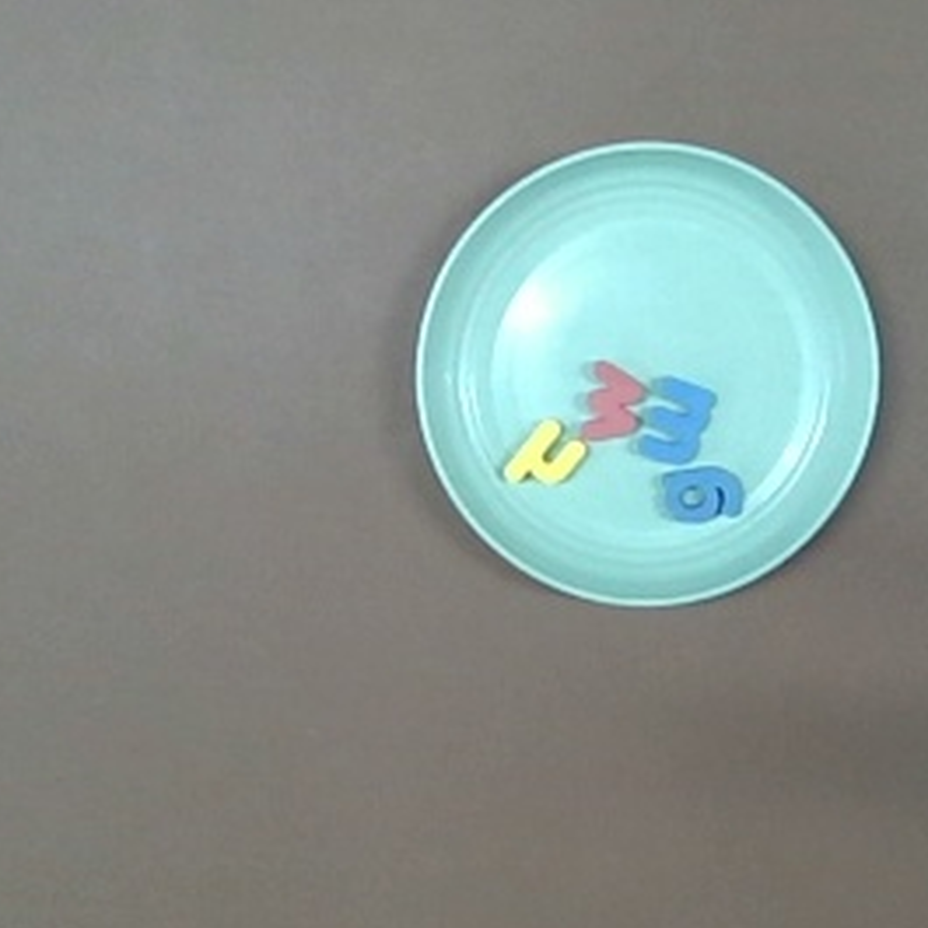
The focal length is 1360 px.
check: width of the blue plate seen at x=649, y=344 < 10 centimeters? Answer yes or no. no
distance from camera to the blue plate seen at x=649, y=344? 60.6 centimeters
